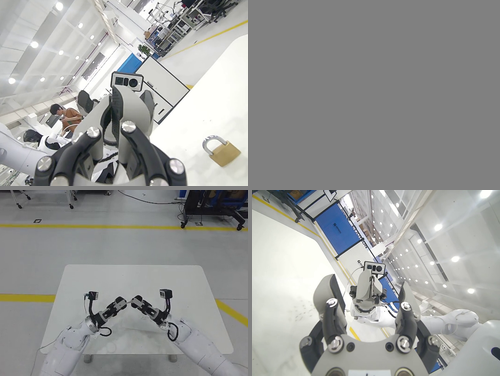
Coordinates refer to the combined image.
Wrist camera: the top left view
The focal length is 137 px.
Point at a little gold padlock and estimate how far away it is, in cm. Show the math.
Position in the image: (222, 151)
Endpoints: (211, 158), (227, 140)
Size in pixels = √((227 - 211)² + (158 - 140)²) = 24 px
Actual size ≈ 4.2 cm
Distance = focal length · actual size / size in pixels = 137 · 4.2 / 24 = 24.0 cm
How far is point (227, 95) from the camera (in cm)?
36.1
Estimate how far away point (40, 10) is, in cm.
367.6
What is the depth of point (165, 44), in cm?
536.1
